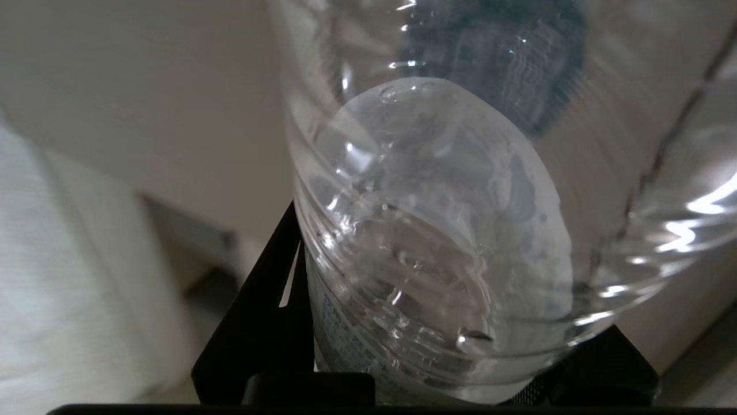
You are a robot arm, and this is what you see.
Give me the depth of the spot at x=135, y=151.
Depth: 39.2 centimeters.
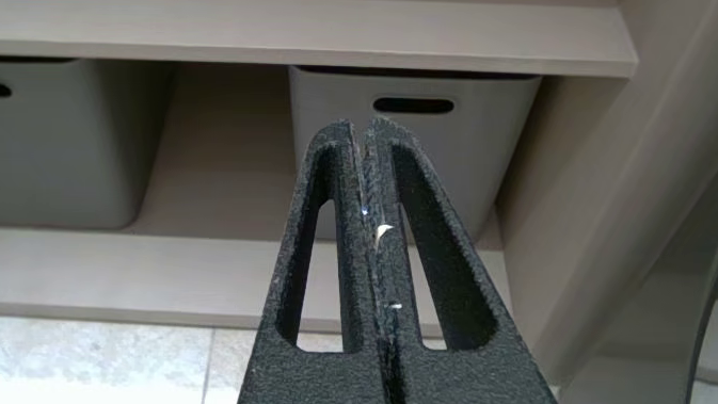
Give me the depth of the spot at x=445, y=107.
Depth: 70.4 centimeters.
